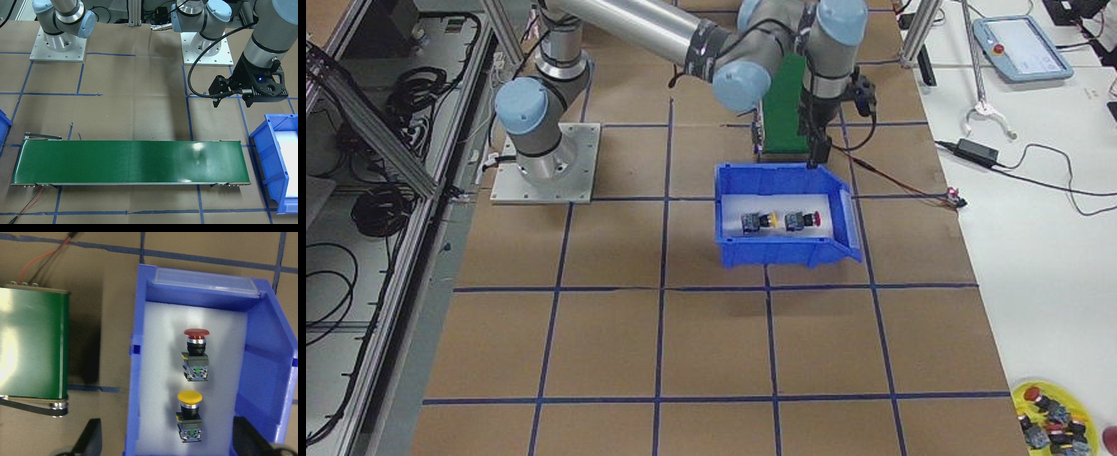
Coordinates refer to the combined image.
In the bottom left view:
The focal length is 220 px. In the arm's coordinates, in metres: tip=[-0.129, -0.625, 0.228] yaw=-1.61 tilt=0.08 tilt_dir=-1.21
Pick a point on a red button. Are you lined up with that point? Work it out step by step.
Red button: at (196, 354)
Where the gripper would land: (149, 369)
Offset right in the picture ≈ 0.072 m
Offset up in the picture ≈ 0.027 m
Picture right, in the arm's axes = (cos(yaw), sin(yaw)) = (cos(-1.61), sin(-1.61)) = (-0.039, -0.999)
Picture up, in the arm's axes = (-sin(yaw), cos(yaw)) = (0.999, -0.039)
Move = offset right × picture right + offset up × picture up = 0.072 × (-0.039, -0.999) + 0.027 × (0.999, -0.039) = (0.024, -0.073) m
New position = tip + move = (-0.129, -0.625) + (0.024, -0.073) = (-0.105, -0.698) m
Distance to move = √(0.024² + (-0.073)²) = 0.077 m
Lined up (within 0.02 m)? 0.077 ≥ 0.02, so no
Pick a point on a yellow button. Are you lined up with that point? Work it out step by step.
Yellow button: at (189, 415)
Where the gripper would land: (149, 369)
Offset right in the picture ≈ 0.062 m
Offset up in the picture ≈ -0.071 m
Picture right, in the arm's axes = (cos(yaw), sin(yaw)) = (cos(-1.61), sin(-1.61)) = (-0.039, -0.999)
Picture up, in the arm's axes = (-sin(yaw), cos(yaw)) = (0.999, -0.039)
Move = offset right × picture right + offset up × picture up = 0.062 × (-0.039, -0.999) + (-0.071) × (0.999, -0.039) = (-0.073, -0.059) m
New position = tip + move = (-0.129, -0.625) + (-0.073, -0.059) = (-0.202, -0.684) m
Distance to move = √((-0.073)² + (-0.059)²) = 0.094 m
Lined up (within 0.02 m)? 0.094 ≥ 0.02, so no
